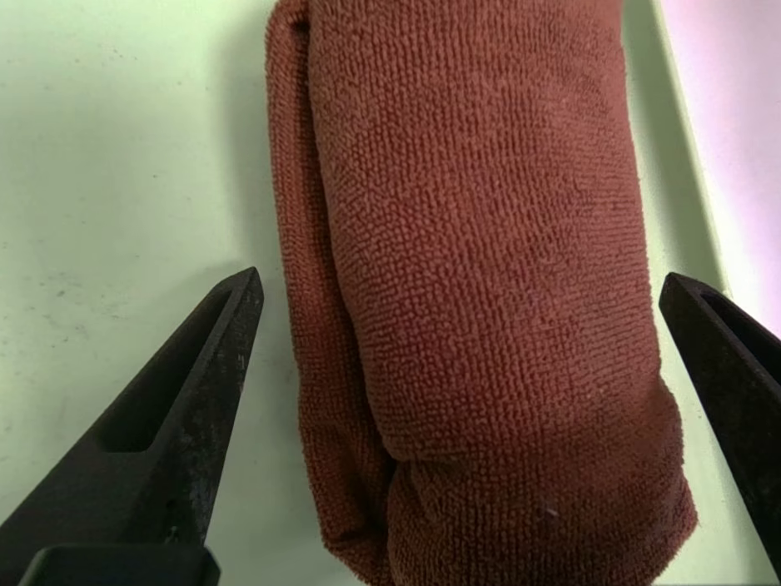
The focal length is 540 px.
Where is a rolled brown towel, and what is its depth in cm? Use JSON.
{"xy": [472, 292], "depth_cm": 8.6}
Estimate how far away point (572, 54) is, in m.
0.097
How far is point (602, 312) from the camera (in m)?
0.092
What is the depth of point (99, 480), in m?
0.068
